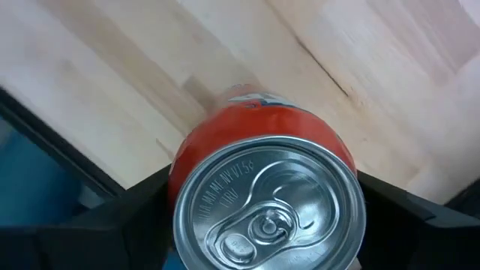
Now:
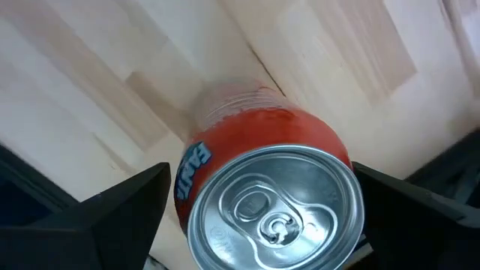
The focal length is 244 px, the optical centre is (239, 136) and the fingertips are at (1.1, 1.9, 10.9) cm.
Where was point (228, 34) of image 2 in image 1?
[276, 31]
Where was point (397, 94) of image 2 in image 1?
[464, 72]
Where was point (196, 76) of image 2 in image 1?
[247, 75]
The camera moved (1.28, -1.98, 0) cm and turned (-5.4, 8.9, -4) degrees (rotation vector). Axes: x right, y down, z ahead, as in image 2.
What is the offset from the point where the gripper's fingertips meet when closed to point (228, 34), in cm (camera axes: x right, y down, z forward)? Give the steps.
Match in image 1: (276, 31)
Lens distortion: small
Without the rotation = (276, 31) rotated by (5.4, -8.9, 4) degrees = (247, 6)
Shift in y = 6 − 34 = -28 px
Pixels from centre = 6 − 136 = -130 px
Depth = (focal length × move down − pixels from centre × move ahead) ÷ shift = (244 × (-1.98) − (-130) × 0) ÷ (-28) = (-483.12 − 0) ÷ (-28) = -483.12 ÷ (-28) = 17.3 cm
Right of the camera = (x − centre x) × depth ÷ focal length = (228 − 239) × 17.3 ÷ 244 = -0.8 cm
Down from the camera = (y − centre y) × depth ÷ focal length = (34 − 136) × 17.3 ÷ 244 = -7.2 cm
From the fingertips = (right, down, depth) − fingertips = (-0.8, -7.2, 17.3) − (1.1, 1.9, 10.9) = (-1.9, -9.1, 6.4) cm
If I closed now, would that point be between the fingertips? no
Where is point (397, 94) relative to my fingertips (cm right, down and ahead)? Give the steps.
Match in image 1: (464, 72)
Lens distortion: small
Without the rotation = (464, 72) rotated by (5.4, -8.9, 4) degrees = (411, 69)
Shift in y = 69 − 94 = -25 px
Pixels from centre = 69 − 136 = -67 px
Depth = (focal length × move down − pixels from centre × move ahead) ÷ shift = (244 × (-1.98) − (-67) × 0) ÷ (-25) = (-483.12 − 0) ÷ (-25) = -483.12 ÷ (-25) = 19.3 cm
Right of the camera = (x − centre x) × depth ÷ focal length = (397 − 239) × 19.3 ÷ 244 = 12.5 cm
Down from the camera = (y − centre y) × depth ÷ focal length = (94 − 136) × 19.3 ÷ 244 = -3.3 cm
From the fingertips = (right, down, depth) − fingertips = (12.5, -3.3, 19.3) − (1.1, 1.9, 10.9) = (11.4, -5.2, 8.4) cm
If I closed now, would that point be between the fingertips? no
